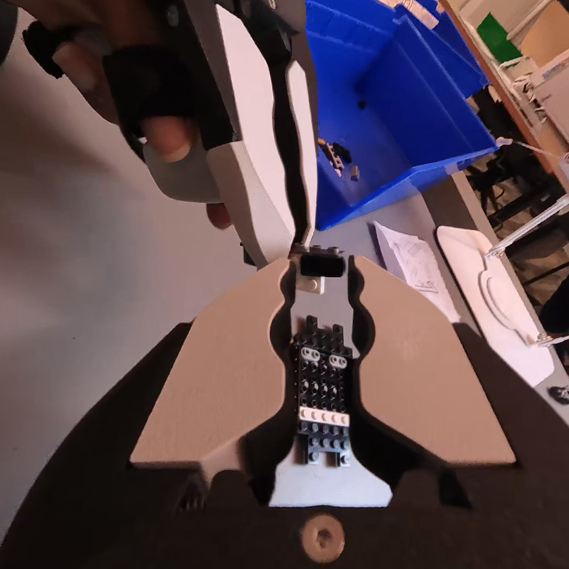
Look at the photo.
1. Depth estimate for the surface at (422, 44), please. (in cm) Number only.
44.2
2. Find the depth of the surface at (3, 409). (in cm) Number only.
15.7
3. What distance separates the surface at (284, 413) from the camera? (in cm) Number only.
7.2
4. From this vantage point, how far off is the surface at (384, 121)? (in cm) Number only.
50.4
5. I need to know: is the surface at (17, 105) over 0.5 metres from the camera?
no
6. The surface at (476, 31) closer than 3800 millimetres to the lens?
yes
